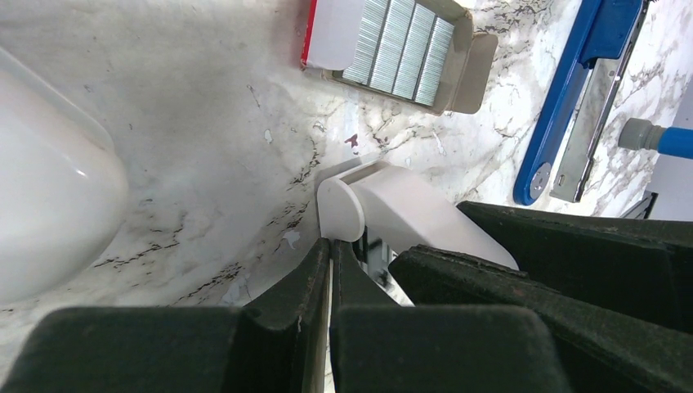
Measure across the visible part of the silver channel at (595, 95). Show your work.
Physical size ≈ 1.9 cm
Opposite edges: (585, 92), (613, 103)
Size in pixels = sqrt((613 - 585)^2 + (103 - 92)^2) = 30 px
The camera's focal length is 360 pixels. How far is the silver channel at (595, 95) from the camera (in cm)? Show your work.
Distance from the camera = focal length * physical size / size in pixels = 360 * 1.9 / 30 = 22.8 cm
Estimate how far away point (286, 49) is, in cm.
11.5
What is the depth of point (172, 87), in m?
0.10
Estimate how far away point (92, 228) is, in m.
0.06
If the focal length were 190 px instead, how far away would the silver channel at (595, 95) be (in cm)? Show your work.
Distance from the camera = focal length * physical size / size in pixels = 190 * 1.9 / 30 = 12.0 cm
